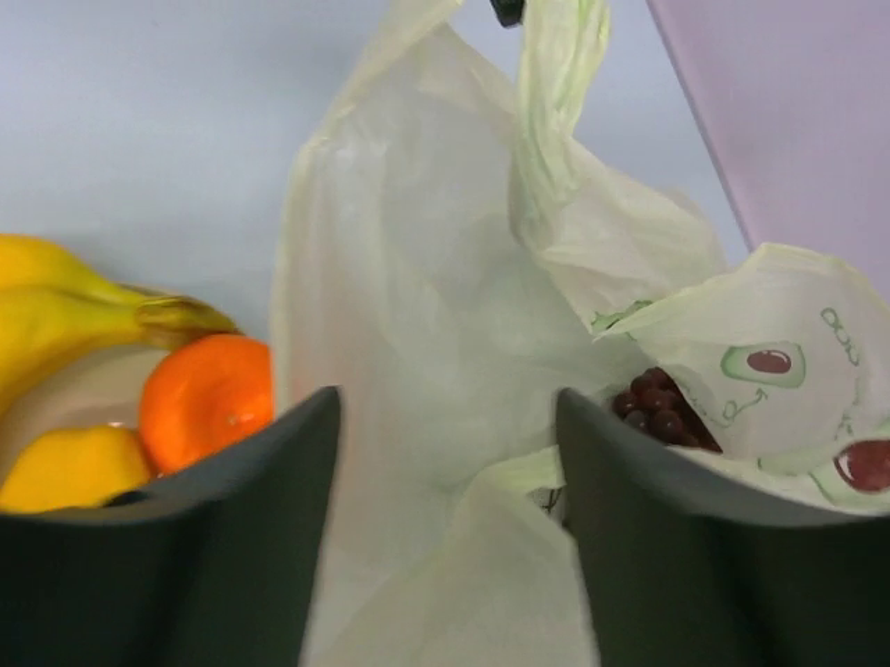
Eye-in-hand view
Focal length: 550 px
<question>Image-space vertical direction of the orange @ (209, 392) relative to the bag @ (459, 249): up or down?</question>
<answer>down</answer>
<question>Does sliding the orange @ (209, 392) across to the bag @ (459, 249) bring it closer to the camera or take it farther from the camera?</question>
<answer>farther</answer>
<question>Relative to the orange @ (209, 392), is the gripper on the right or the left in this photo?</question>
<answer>right</answer>
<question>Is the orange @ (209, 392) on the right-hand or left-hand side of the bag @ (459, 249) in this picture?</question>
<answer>left</answer>
